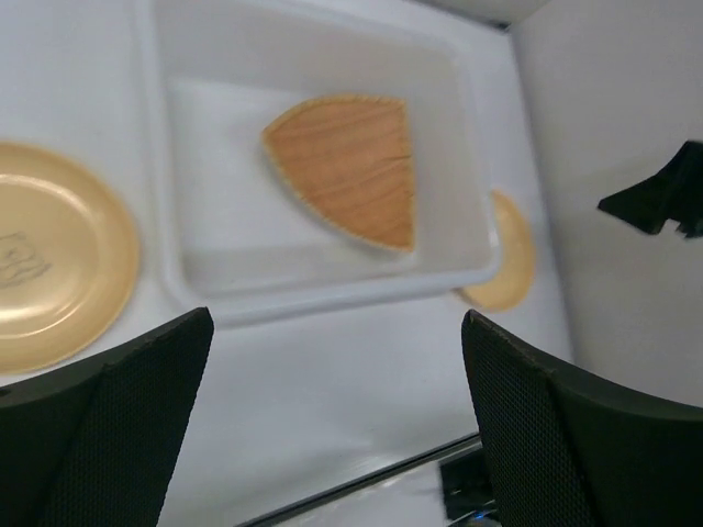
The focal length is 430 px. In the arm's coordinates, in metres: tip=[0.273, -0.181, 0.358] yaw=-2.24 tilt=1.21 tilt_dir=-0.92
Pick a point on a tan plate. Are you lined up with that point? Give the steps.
Tan plate: pixel (69, 242)
Going straight down, the gripper lands at: (154, 354)
Offset right in the image ≈ -0.086 m
Offset up in the image ≈ 0.099 m
Image right, in the arm's axes = (cos(yaw), sin(yaw)) = (cos(-2.24), sin(-2.24)) = (-0.620, -0.784)
Image up, in the arm's axes = (-sin(yaw), cos(yaw)) = (0.784, -0.620)
Move = offset right · image right + offset up · image up = -0.086 · (-0.620, -0.784) + 0.099 · (0.784, -0.620) = (0.131, 0.006) m
Target = tip + move = (0.273, -0.181) + (0.131, 0.006) = (0.404, -0.175) m
Distance to move = √(0.131² + 0.006²) = 0.131 m
Lined up (within 0.02 m)? 0.131 ≥ 0.02, so no
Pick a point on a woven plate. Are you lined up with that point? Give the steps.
Woven plate: pixel (341, 150)
Going straight down, the gripper lands at: (154, 354)
Offset right in the image ≈ 0.187 m
Offset up in the image ≈ 0.262 m
Image right, in the arm's axes = (cos(yaw), sin(yaw)) = (cos(-2.24), sin(-2.24)) = (-0.620, -0.784)
Image up, in the arm's axes = (-sin(yaw), cos(yaw)) = (0.784, -0.620)
Move = offset right · image right + offset up · image up = 0.187 · (-0.620, -0.784) + 0.262 · (0.784, -0.620) = (0.089, -0.309) m
Target = tip + move = (0.273, -0.181) + (0.089, -0.309) = (0.362, -0.490) m
Distance to move = √(0.089² + (-0.309)²) = 0.322 m
Lined up (within 0.02 m)? 0.322 ≥ 0.02, so no
